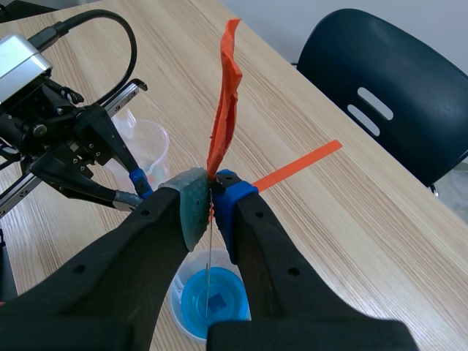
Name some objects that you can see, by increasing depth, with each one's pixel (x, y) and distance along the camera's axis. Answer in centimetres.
1. blue liquid: [228, 300]; 36.1 cm
2. clear plastic cup: [227, 300]; 36.1 cm
3. clear plastic cup: [147, 140]; 41.9 cm
4. dark blue plastic chair: [410, 99]; 58.3 cm

